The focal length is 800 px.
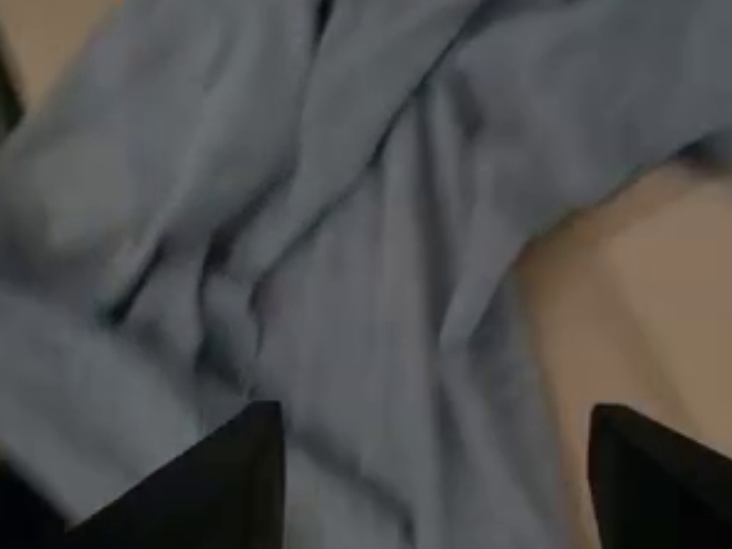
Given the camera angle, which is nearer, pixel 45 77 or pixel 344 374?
pixel 344 374

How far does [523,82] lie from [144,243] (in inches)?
5.62

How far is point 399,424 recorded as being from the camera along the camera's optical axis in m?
0.28

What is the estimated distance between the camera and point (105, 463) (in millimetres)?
292

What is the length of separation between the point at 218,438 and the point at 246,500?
0.01m

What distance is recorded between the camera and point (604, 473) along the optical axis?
0.10 meters

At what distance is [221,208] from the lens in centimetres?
28.8

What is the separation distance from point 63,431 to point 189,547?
0.25 m

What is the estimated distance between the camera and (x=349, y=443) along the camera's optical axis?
0.946 ft

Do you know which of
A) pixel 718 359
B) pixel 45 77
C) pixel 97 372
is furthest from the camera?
pixel 45 77

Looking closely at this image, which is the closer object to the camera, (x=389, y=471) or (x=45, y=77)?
(x=389, y=471)

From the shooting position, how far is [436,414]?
10.56 inches

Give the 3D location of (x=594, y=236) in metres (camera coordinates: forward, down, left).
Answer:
(0.241, -0.011, -0.068)

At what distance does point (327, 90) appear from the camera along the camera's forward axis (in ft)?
0.94

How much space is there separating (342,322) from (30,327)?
112 millimetres

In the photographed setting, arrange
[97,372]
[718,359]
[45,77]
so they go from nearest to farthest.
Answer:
[718,359] < [97,372] < [45,77]

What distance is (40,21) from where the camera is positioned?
14.66 inches

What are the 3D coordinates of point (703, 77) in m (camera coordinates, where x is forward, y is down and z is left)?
(0.221, -0.054, -0.093)

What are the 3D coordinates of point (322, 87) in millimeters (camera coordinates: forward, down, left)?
(287, -66, 15)

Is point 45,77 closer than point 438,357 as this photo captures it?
No

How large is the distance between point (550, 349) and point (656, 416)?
0.120 feet

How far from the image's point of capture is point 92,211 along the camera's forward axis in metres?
0.30

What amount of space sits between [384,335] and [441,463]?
4.8 centimetres
